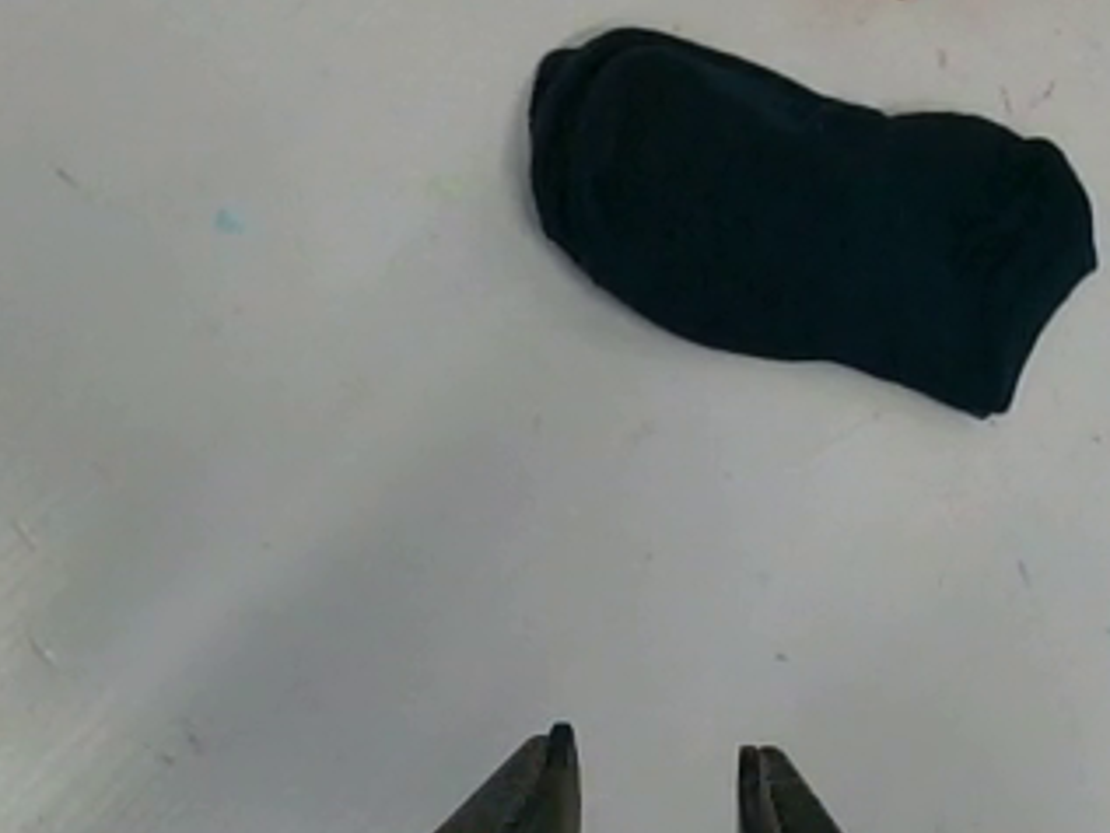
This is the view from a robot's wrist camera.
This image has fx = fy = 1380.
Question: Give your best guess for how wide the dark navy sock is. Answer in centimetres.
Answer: Around 7.9 centimeters

